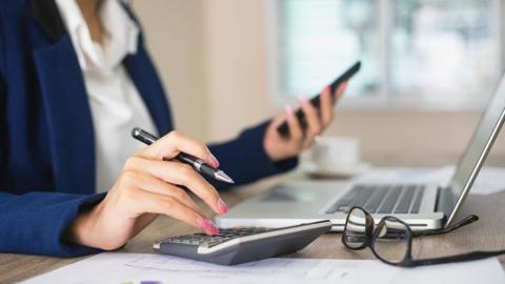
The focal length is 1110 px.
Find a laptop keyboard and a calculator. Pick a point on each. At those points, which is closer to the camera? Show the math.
Laptop keyboard: at (381, 199), depth ≈ 150.3 cm
Calculator: at (242, 243), depth ≈ 116.5 cm
Comparison: 116.5 < 150.3
Answer: calculator
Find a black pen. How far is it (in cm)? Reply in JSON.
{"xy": [184, 158], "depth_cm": 126.5}
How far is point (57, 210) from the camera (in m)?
1.260
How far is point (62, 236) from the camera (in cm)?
126.9
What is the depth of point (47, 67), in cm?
155.9
